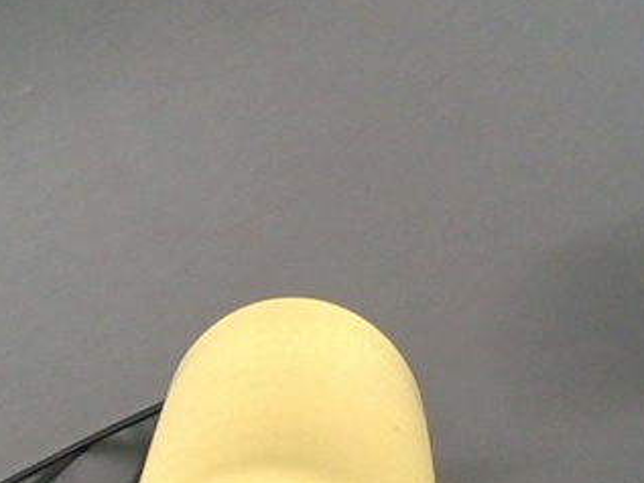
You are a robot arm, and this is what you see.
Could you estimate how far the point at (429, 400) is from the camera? 39.0 centimetres
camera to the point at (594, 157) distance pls 36.6 centimetres
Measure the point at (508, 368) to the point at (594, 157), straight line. 10.8 centimetres
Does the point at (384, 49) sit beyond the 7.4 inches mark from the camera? yes
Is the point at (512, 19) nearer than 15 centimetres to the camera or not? no
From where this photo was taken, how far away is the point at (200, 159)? 38.9 centimetres
